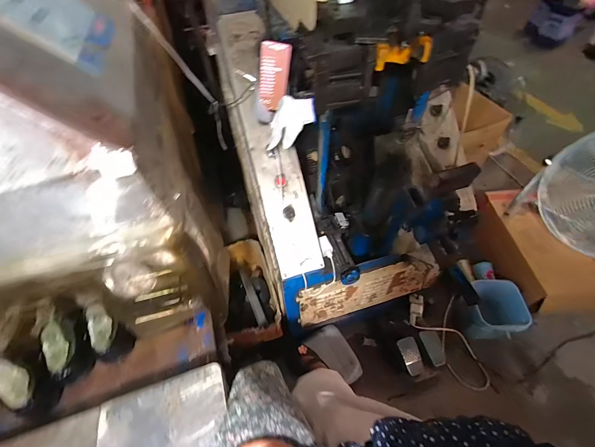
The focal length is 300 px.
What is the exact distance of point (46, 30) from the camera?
0.365 metres

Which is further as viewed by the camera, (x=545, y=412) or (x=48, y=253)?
(x=545, y=412)

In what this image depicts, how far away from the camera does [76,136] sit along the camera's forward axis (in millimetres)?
314

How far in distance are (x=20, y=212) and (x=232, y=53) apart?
0.666 metres

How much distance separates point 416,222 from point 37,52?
65.9 cm

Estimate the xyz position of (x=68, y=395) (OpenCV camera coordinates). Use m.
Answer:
(-0.479, 0.360, 0.627)

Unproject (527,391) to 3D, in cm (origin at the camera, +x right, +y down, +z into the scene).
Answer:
(98.7, 72.1, 128.8)

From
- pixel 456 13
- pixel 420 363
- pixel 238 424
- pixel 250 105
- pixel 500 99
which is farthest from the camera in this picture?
pixel 500 99

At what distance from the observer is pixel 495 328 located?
3.950 feet

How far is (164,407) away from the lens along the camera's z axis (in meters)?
0.544

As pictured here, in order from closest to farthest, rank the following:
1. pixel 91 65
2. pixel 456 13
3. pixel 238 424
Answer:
pixel 91 65, pixel 238 424, pixel 456 13

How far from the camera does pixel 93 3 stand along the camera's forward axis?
500 millimetres

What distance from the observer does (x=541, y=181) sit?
53.15 inches

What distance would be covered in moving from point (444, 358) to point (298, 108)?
123.2 cm

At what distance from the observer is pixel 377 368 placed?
1261 mm

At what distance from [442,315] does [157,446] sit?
4.128 ft

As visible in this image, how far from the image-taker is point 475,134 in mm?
1183

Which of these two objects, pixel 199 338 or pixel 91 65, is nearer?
pixel 91 65

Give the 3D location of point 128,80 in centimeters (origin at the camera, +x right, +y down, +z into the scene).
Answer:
(-24.1, -20.4, 42.7)

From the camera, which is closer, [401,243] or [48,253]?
[48,253]

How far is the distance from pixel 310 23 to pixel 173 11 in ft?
4.542

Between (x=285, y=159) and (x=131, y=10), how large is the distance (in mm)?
457

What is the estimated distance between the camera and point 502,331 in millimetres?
1212
